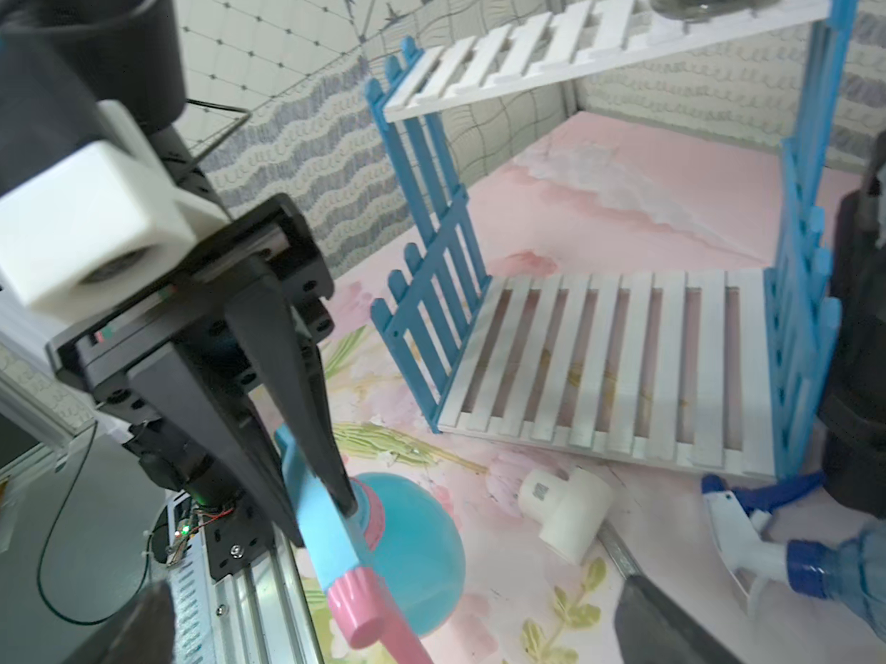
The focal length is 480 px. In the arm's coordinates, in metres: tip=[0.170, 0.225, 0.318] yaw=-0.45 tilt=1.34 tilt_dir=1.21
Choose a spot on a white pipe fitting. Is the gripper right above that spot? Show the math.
White pipe fitting: at (565, 508)
Spot straight below the gripper: below the picture
Gap right in the picture ≈ 0.043 m
Gap up in the picture ≈ 0.159 m
Picture right, in the arm's axes = (cos(yaw), sin(yaw)) = (cos(-0.45), sin(-0.45)) = (0.900, -0.435)
Picture up, in the arm's axes = (-sin(yaw), cos(yaw)) = (0.435, 0.900)
Move = gap right * picture right + gap up * picture up = 0.043 * (0.900, -0.435) + 0.159 * (0.435, 0.900) = (0.108, 0.124) m
Goal = tip + move = (0.170, 0.225) + (0.108, 0.124) = (0.278, 0.349) m
Distance to move = sqrt(0.108^2 + 0.124^2) = 0.164 m
Lined up (within 0.02 m)? 0.164 >= 0.02, so no
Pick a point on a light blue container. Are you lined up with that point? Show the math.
Light blue container: at (408, 552)
Spot straight below the gripper: below the picture
Gap right in the picture ≈ -0.023 m
Gap up in the picture ≈ 0.051 m
Picture right, in the arm's axes = (cos(yaw), sin(yaw)) = (cos(-0.45), sin(-0.45)) = (0.900, -0.435)
Picture up, in the arm's axes = (-sin(yaw), cos(yaw)) = (0.435, 0.900)
Move = gap right * picture right + gap up * picture up = -0.023 * (0.900, -0.435) + 0.051 * (0.435, 0.900) = (0.001, 0.056) m
Goal = tip + move = (0.170, 0.225) + (0.001, 0.056) = (0.171, 0.281) m
Distance to move = sqrt(0.001^2 + 0.056^2) = 0.056 m
Lined up (within 0.02 m)? 0.056 >= 0.02, so no
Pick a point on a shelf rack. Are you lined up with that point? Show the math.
Shelf rack: at (600, 359)
Spot straight below the gripper: below the picture
Gap right in the picture ≈ 0.112 m
Gap up in the picture ≈ 0.299 m
Picture right, in the arm's axes = (cos(yaw), sin(yaw)) = (cos(-0.45), sin(-0.45)) = (0.900, -0.435)
Picture up, in the arm's axes = (-sin(yaw), cos(yaw)) = (0.435, 0.900)
Move = gap right * picture right + gap up * picture up = 0.112 * (0.900, -0.435) + 0.299 * (0.435, 0.900) = (0.231, 0.220) m
Goal = tip + move = (0.170, 0.225) + (0.231, 0.220) = (0.401, 0.445) m
Distance to move = sqrt(0.231^2 + 0.220^2) = 0.319 m
Lined up (within 0.02 m)? 0.319 >= 0.02, so no
